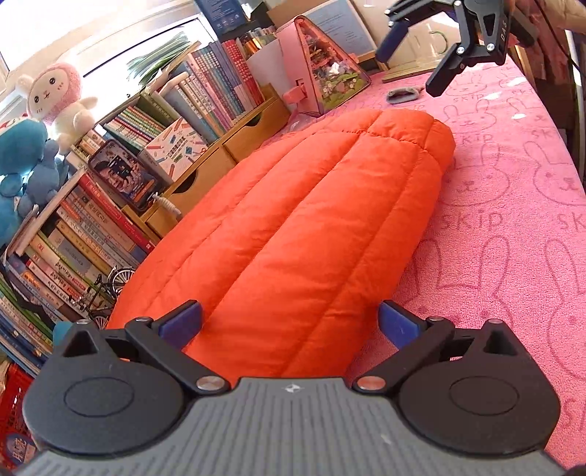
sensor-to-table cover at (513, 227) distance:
5.9 in.
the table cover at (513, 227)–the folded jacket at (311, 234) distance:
5.8 in.
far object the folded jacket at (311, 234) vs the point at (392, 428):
The folded jacket at (311, 234).
